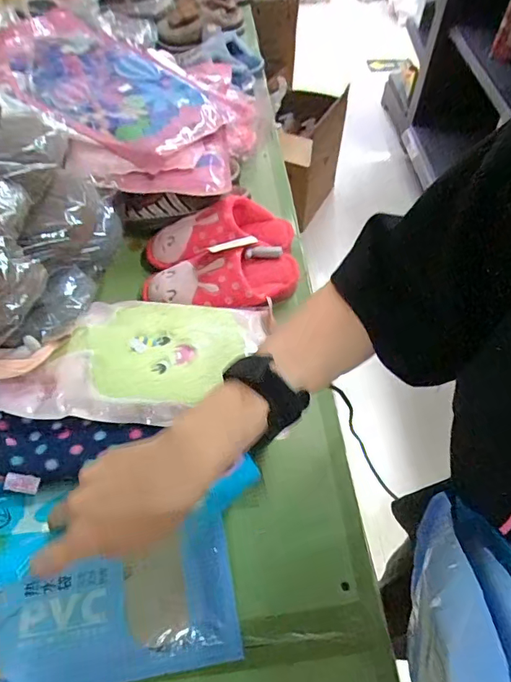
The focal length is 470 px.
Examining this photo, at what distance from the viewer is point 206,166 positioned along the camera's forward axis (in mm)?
668

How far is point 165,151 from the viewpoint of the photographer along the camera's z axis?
647 mm

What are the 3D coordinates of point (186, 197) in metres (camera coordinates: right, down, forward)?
(-0.095, -0.194, 0.663)

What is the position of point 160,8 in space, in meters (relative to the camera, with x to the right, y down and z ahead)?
(-0.209, -0.727, 1.098)

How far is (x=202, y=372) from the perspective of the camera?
508 mm

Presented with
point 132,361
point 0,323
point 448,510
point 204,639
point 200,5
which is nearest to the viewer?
point 448,510

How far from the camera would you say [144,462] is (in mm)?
305

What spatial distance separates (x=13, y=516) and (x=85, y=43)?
27.33 inches

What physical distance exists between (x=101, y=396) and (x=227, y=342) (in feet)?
0.49

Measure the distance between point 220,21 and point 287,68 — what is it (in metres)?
0.66

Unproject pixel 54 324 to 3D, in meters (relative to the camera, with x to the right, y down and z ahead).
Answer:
(-0.222, -0.016, 0.525)

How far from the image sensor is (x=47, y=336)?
51.5cm

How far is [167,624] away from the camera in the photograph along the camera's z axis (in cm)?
41.1

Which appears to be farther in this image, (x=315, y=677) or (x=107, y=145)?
(x=107, y=145)

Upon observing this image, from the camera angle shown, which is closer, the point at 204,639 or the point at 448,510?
the point at 448,510

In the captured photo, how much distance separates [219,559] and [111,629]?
112mm

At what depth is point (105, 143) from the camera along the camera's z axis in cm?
64.8

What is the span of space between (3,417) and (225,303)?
0.28 m

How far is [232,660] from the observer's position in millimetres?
394

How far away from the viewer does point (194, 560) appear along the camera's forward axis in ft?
1.43

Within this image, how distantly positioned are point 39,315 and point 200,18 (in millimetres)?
883

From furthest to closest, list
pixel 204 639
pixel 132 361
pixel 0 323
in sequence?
pixel 132 361 > pixel 0 323 > pixel 204 639

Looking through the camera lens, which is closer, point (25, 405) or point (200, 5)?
point (25, 405)
